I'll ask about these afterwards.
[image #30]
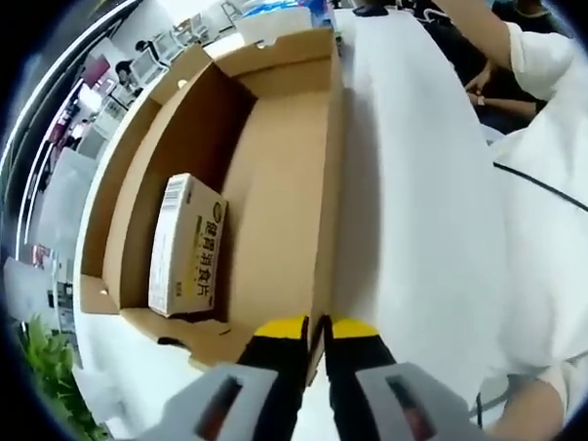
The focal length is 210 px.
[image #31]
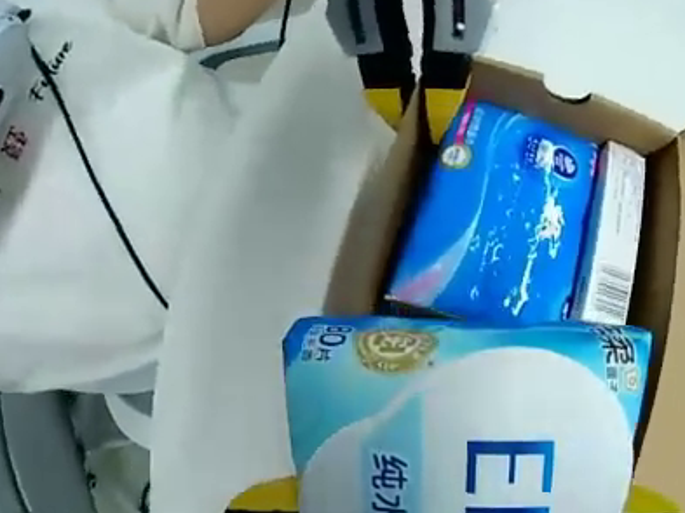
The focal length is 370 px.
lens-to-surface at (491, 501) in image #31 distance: 53 mm
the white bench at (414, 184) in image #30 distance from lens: 161 mm
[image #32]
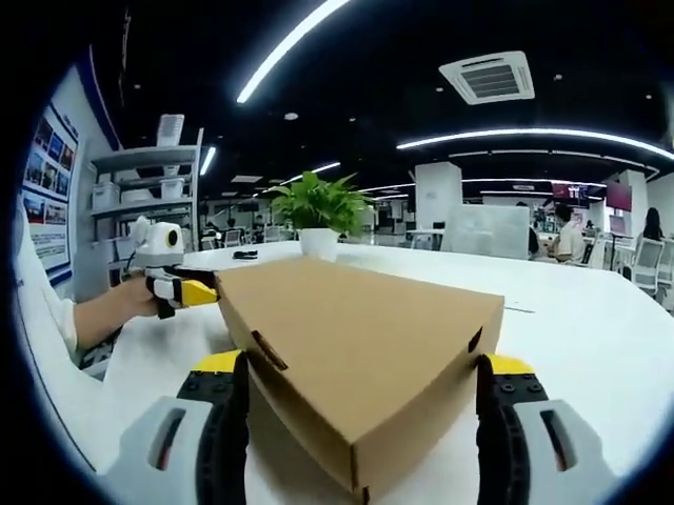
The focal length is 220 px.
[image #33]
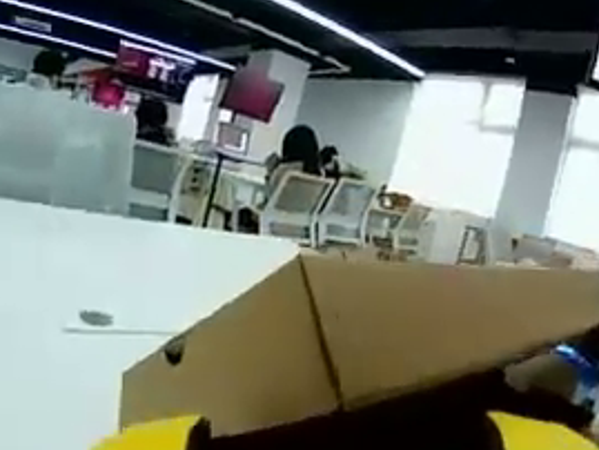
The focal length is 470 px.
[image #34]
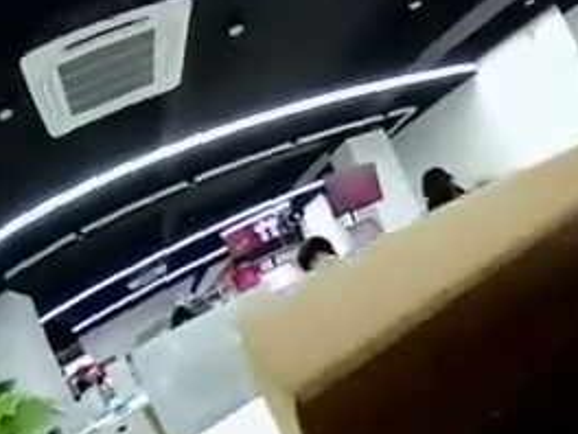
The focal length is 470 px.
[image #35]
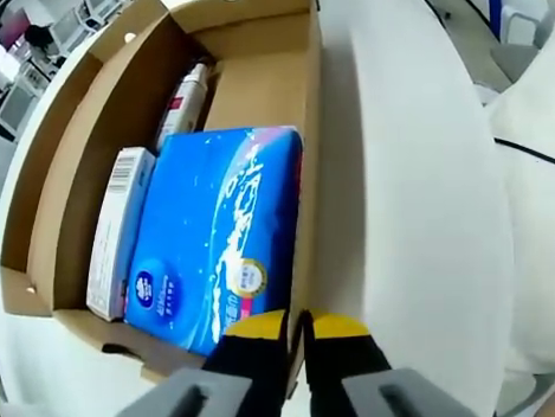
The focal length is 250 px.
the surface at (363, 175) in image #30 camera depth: 179 mm
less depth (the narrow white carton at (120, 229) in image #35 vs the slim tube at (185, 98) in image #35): The narrow white carton
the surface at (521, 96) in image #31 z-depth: 183 mm
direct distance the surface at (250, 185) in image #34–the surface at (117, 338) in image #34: 2508 mm
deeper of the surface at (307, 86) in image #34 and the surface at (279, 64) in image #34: The surface at (307, 86) in image #34
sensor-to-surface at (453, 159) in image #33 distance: 5216 mm
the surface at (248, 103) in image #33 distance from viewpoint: 3697 mm
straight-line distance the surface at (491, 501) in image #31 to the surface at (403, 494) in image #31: 18 mm
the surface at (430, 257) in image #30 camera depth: 140 mm
